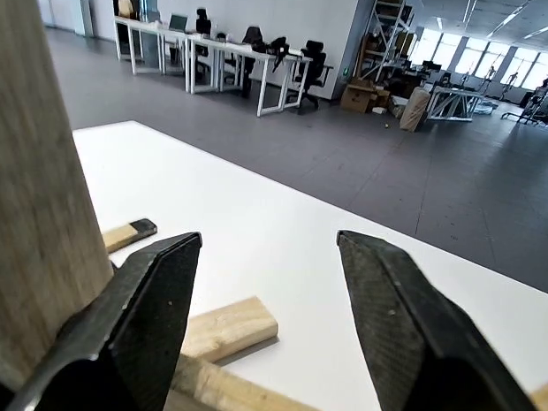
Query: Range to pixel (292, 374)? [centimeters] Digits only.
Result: 20.6
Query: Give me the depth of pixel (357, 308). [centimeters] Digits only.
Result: 8.1
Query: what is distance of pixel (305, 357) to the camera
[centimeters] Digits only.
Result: 21.9
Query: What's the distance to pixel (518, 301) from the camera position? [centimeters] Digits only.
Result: 33.0
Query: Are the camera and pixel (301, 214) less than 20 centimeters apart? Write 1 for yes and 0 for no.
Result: 0
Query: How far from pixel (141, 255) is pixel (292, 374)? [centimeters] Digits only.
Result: 18.9
